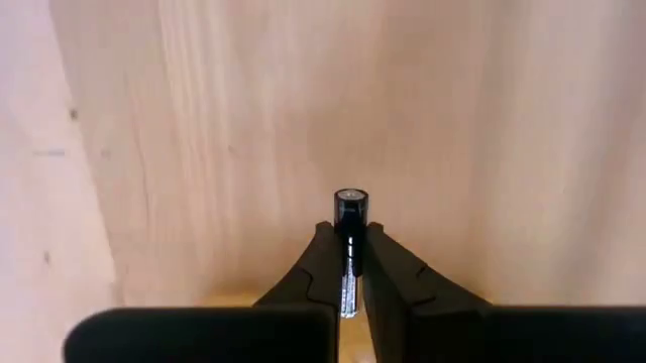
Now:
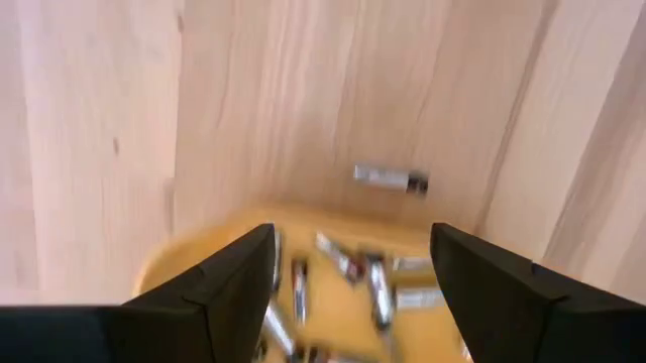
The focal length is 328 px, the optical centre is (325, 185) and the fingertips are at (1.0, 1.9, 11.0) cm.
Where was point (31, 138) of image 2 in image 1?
out of view
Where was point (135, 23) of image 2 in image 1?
[24, 124]
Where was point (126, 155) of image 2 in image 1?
[59, 266]
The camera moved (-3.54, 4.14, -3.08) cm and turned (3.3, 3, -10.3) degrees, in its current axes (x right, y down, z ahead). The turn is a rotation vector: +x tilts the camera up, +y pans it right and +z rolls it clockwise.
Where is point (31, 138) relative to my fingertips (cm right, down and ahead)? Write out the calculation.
Match in image 1: out of view, so can't triangulate
Estimated depth ~ 18.8 cm
Right of the camera ~ -17.1 cm
Down from the camera ~ -2.7 cm
From the fingertips = (right, down, depth) - fingertips = (-17.1, -2.7, 18.8) - (1.0, 1.9, 11.0) = (-18.1, -4.6, 7.8) cm
Between the fingers? no
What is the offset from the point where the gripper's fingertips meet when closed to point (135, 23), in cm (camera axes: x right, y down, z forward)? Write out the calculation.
Match in image 1: (24, 124)
Lens distortion: small
With the camera's turn undone = (24, 124) rotated by (-3.3, -3, 10.3) degrees = (10, 85)
Shift in x = 10 - 135 = -125 px
Pixels from centre = 10 - 325 = -315 px
Depth = (focal length * move right - pixels from centre * move ahead) / shift = (328 * (-3.54) - (-315) * (-3.08)) / (-125) = (-1161.12 - 970.2) / (-125) = -2131.32 / (-125) = 17.1 cm
Right of the camera ~ -10.1 cm
Down from the camera ~ -8.6 cm
From the fingertips = (right, down, depth) - fingertips = (-10.1, -8.6, 17.1) - (1.0, 1.9, 11.0) = (-11.1, -10.5, 6.1) cm
Between the fingers? no
